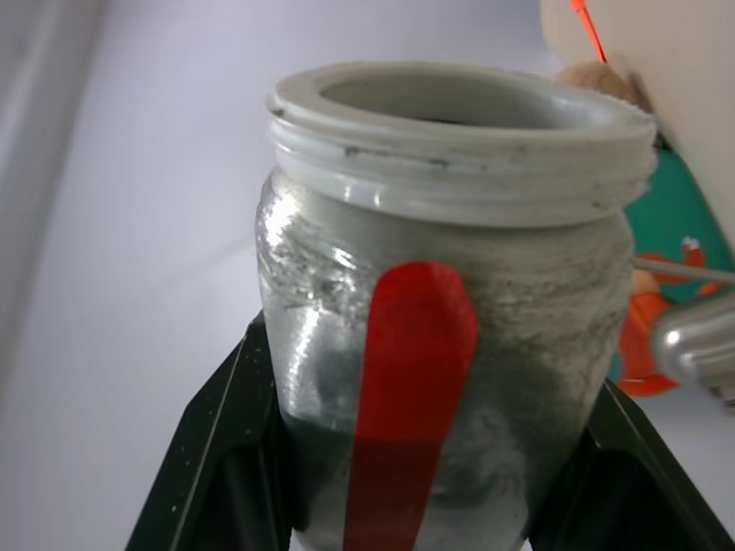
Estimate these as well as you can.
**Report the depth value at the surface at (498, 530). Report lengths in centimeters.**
It's 6.4 cm away.

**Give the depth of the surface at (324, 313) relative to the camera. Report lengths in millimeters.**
It's about 56 mm away.

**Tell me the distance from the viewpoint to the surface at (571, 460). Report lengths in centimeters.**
Roughly 6.3 cm.

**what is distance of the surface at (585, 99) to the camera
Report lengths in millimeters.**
The surface at (585, 99) sits about 63 mm away.

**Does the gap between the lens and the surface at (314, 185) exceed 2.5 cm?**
Yes.

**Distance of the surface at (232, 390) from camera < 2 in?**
No.

